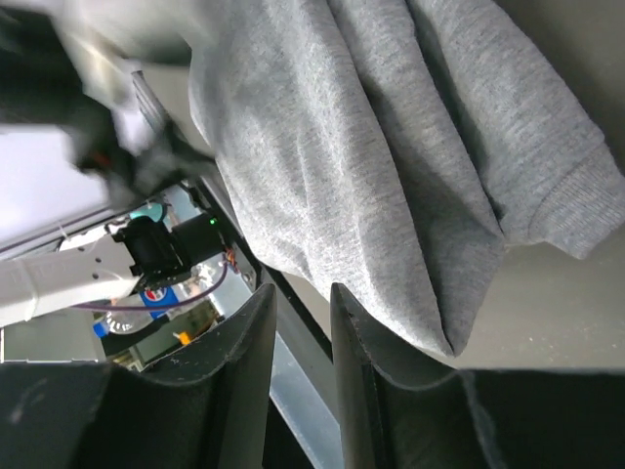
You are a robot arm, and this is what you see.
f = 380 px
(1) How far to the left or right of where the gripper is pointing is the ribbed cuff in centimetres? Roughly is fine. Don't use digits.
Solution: Eight centimetres to the right.
